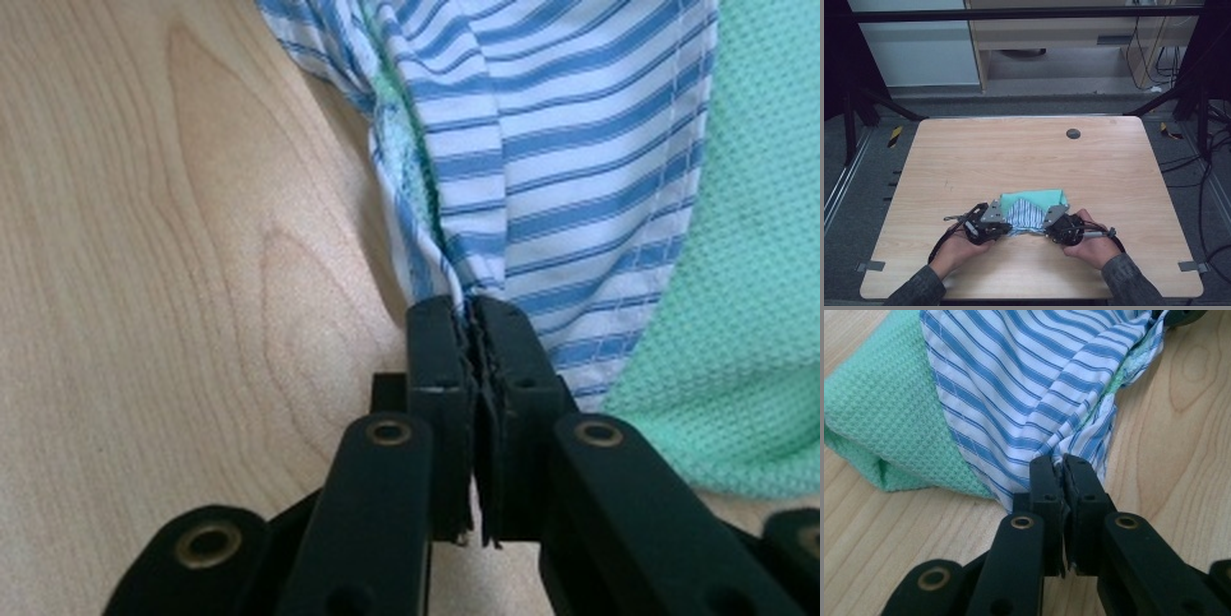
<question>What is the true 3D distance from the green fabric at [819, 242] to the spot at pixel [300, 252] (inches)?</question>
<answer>4.5 in</answer>
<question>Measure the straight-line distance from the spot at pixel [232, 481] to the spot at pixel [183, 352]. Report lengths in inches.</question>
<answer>1.1 in</answer>
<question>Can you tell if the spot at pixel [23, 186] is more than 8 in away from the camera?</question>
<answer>No</answer>
